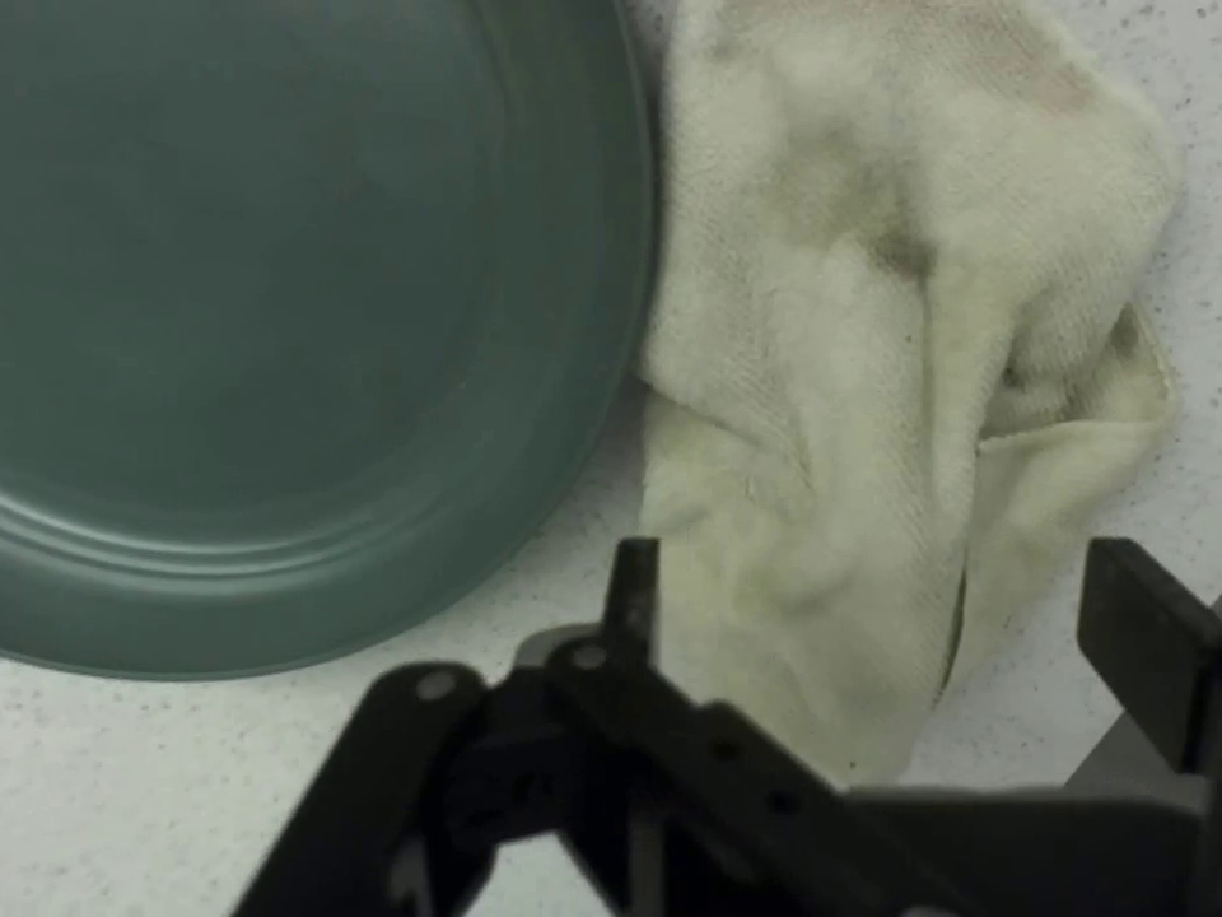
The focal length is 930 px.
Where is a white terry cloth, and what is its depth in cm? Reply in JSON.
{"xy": [905, 371], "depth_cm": 21.4}
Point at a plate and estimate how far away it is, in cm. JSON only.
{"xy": [265, 220], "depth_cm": 22.9}
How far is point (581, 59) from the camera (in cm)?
20.9
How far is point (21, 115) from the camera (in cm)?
21.9
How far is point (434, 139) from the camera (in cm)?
22.3
